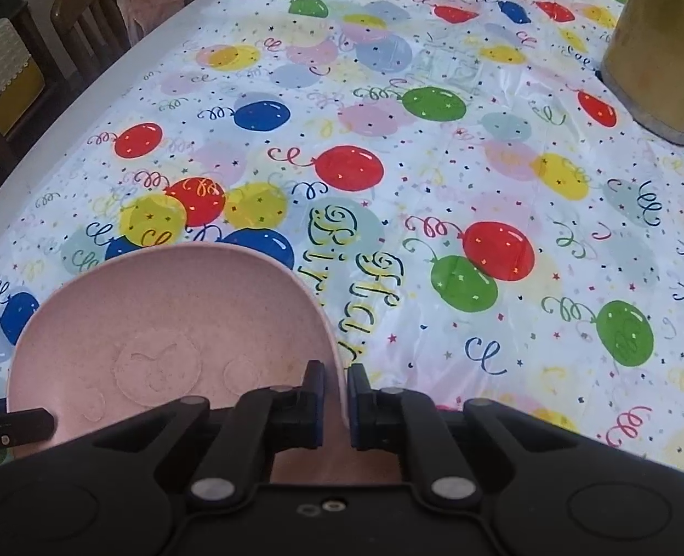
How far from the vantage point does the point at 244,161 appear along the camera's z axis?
283 mm

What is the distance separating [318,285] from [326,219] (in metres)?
0.046

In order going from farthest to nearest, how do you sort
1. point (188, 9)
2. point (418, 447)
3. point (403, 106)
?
1. point (188, 9)
2. point (403, 106)
3. point (418, 447)

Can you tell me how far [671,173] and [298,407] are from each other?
1.224 feet

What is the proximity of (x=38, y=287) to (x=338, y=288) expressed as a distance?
226mm

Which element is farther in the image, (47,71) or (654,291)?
(47,71)

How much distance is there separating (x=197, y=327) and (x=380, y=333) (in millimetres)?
99

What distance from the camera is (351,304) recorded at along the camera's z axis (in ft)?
0.762

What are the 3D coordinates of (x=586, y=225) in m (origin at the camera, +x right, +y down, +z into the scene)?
(0.174, -0.037, 0.252)

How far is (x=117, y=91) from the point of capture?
0.340 meters

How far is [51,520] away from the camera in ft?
0.131

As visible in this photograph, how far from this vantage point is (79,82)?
1481mm

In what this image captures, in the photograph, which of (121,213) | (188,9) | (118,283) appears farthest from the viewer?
(188,9)

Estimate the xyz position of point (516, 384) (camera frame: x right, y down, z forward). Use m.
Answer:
(0.097, 0.059, 0.207)

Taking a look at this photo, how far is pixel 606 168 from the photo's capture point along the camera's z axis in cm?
27.3

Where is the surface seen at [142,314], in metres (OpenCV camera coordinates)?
(-0.097, 0.018, 0.182)

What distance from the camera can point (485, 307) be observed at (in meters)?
0.228

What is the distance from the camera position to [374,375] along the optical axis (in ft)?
0.701

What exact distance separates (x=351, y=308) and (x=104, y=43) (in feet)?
2.750

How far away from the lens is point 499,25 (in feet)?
1.129

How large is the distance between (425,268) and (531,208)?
3.68 inches

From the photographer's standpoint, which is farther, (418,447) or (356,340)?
(356,340)

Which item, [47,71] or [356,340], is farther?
[47,71]
